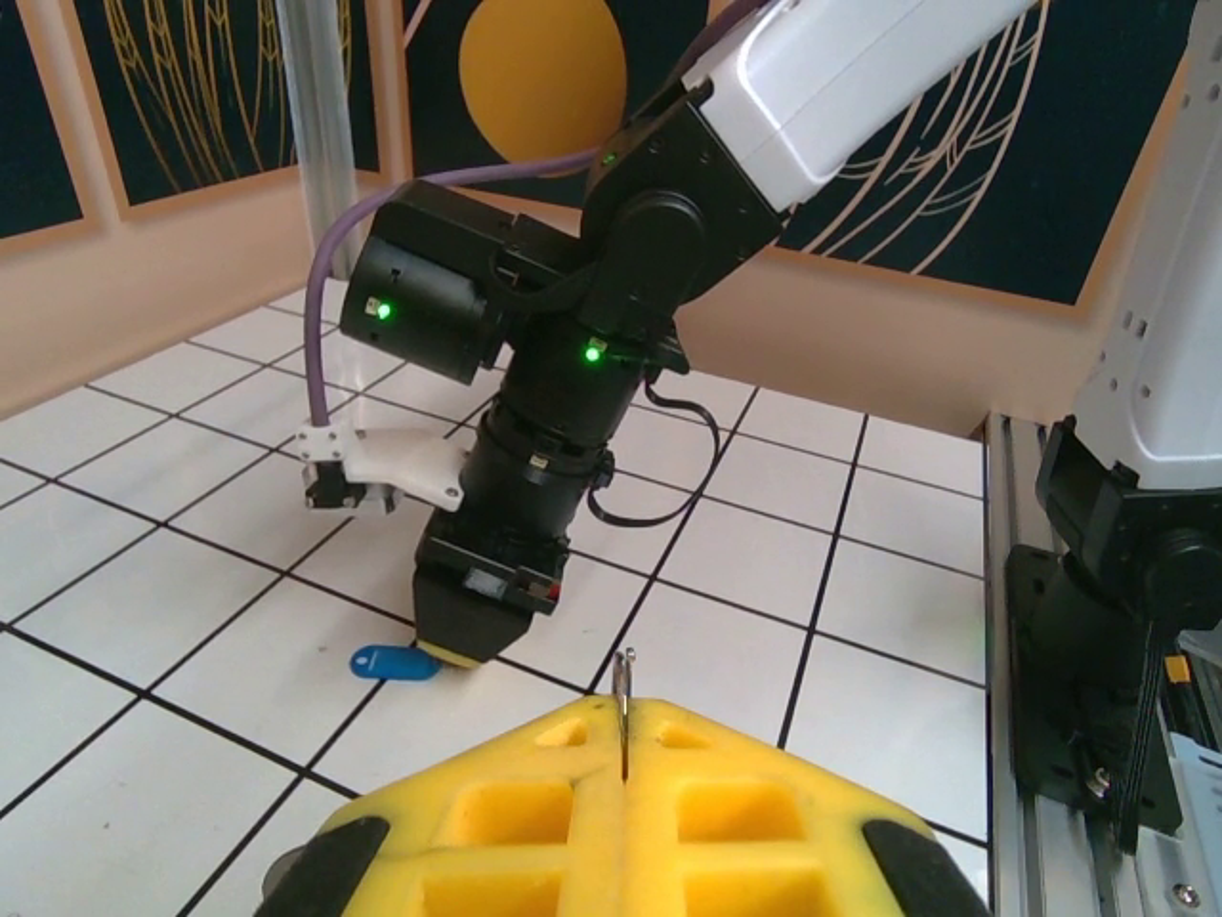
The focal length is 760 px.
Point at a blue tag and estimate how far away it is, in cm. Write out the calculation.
Location: (396, 663)
Edge pixels: (350, 662), (440, 662)
Size in pixels = 440 - 350 = 90 px
Actual size ≈ 4.6 cm
Depth = focal length · actual size / size in pixels = 760 · 4.6 / 90 = 38.8 cm
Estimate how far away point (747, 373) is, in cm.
77.1
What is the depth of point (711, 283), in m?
0.29
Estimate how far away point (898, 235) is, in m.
0.66
